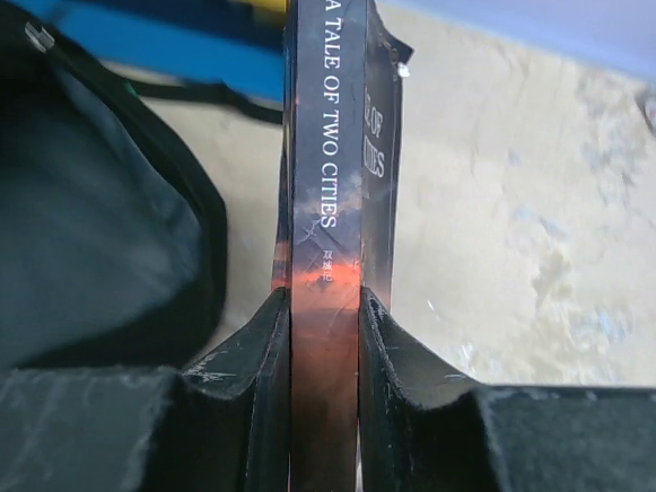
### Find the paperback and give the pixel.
<326, 214>

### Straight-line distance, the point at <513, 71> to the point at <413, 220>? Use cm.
Close to 26.7 centimetres.

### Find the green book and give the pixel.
The camera can't see the green book from here.

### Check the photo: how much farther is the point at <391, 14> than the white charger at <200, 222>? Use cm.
I don't see any white charger in this image.

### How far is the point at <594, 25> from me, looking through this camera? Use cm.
Looks like 56.9 centimetres.

